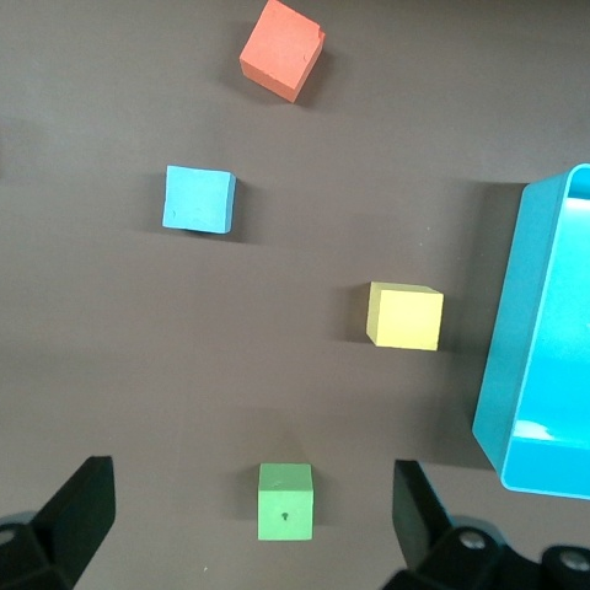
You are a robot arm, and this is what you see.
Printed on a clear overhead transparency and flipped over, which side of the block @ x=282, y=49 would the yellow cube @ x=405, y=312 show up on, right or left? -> left
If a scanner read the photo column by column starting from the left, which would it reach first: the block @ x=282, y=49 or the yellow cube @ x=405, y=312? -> the block
